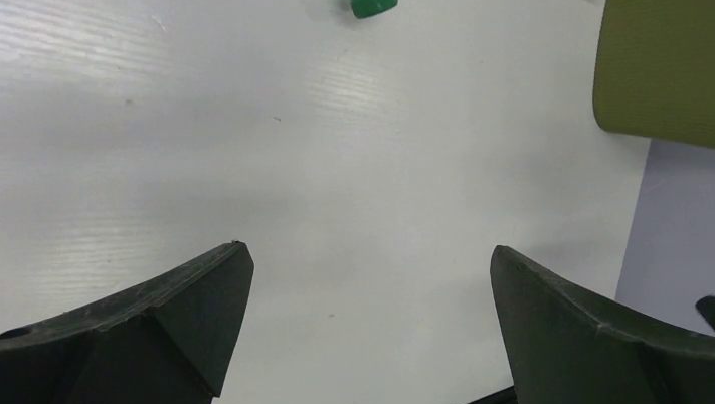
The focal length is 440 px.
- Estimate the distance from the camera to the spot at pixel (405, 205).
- Relative to the camera, the spot at pixel (405, 205) sits at a depth of 39 cm.
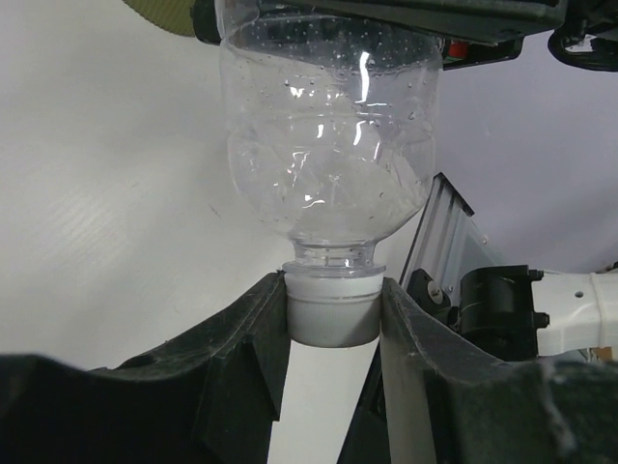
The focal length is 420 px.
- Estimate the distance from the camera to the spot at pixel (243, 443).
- Relative to the camera, the spot at pixel (243, 443) sits at a depth of 9 cm.
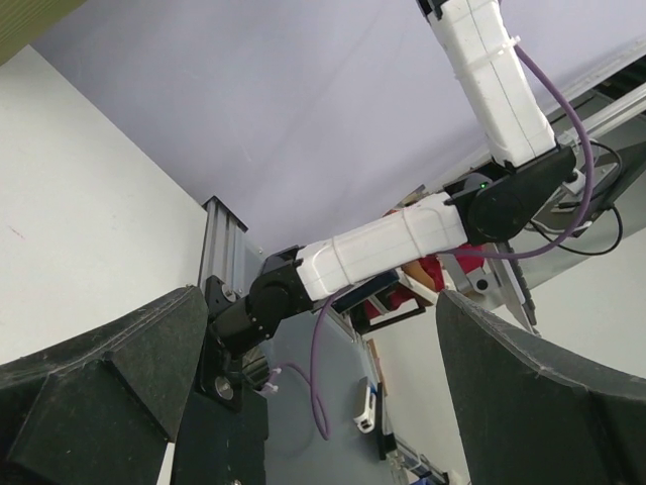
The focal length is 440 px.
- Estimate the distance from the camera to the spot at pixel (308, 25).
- Relative to the camera, the spot at pixel (308, 25) sits at a depth of 69 cm.
